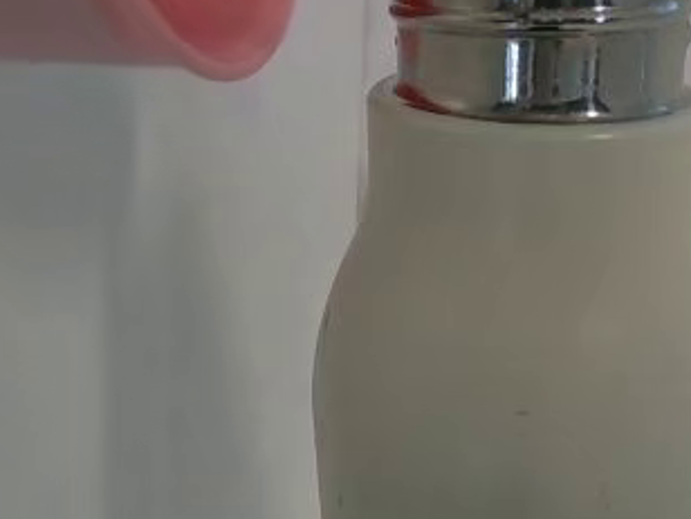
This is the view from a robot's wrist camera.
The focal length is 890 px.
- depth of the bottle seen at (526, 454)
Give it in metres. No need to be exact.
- 0.11m.
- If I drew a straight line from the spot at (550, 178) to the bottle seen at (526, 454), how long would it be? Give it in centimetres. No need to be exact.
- 4cm.
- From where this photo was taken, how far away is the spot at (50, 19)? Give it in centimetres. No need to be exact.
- 13cm.
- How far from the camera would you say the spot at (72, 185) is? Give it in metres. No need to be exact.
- 0.24m.
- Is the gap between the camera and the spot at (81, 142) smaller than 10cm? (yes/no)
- No.
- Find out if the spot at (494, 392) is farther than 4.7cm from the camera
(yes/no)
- Yes.
